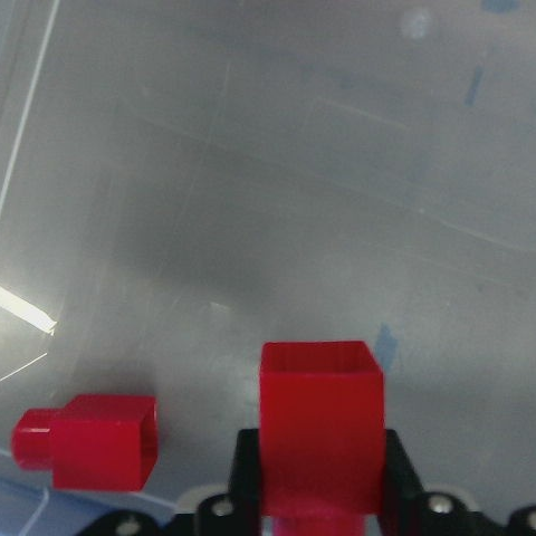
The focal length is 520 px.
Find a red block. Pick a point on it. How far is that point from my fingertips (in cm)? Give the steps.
Where the fingertips would meet: pixel (322, 455), depth ≈ 16.0 cm
Red block: pixel (96, 443), depth ≈ 21.3 cm
Ahead = object depth − fingertip depth = 21.3 − 16.0 = 5.3 cm
Right of the fingertips ≈ -8.9 cm
Down from the fingertips ≈ 1.5 cm
Total distance = √(ahead² + right² + down²) = √(5.3² + (-8.9)² + 1.5²) = 10.5 cm
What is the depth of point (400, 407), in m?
0.25
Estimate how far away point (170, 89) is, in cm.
23.3
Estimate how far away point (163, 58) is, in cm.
23.1
